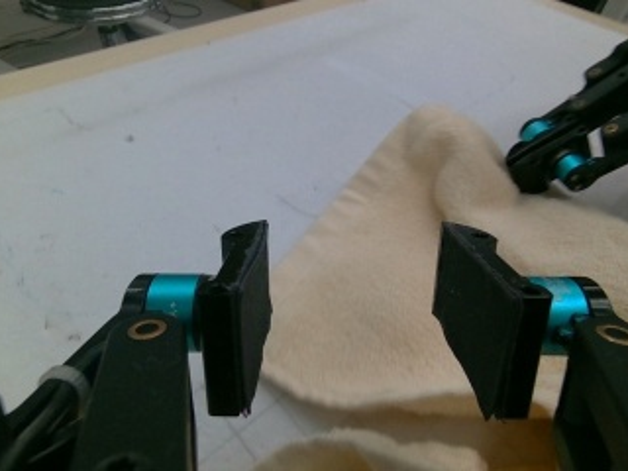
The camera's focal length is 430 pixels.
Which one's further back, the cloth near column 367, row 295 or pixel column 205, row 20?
pixel column 205, row 20
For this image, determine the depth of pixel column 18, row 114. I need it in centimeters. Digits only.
28.6
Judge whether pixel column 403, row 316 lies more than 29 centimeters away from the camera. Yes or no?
No
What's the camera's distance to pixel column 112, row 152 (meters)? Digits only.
0.267
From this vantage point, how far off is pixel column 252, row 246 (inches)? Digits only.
3.6
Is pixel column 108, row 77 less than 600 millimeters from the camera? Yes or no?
Yes
